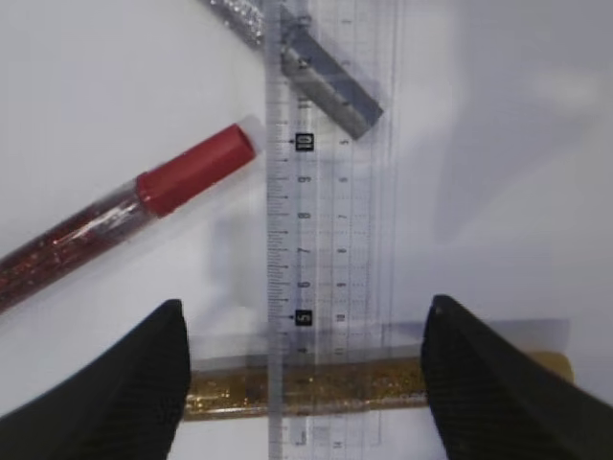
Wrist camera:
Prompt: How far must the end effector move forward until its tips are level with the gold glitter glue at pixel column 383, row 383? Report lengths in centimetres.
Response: 0.8 cm

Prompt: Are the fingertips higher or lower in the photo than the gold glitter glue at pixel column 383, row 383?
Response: Higher

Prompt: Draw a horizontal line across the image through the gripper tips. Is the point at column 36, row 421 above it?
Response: No

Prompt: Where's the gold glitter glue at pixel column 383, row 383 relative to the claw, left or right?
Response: Right

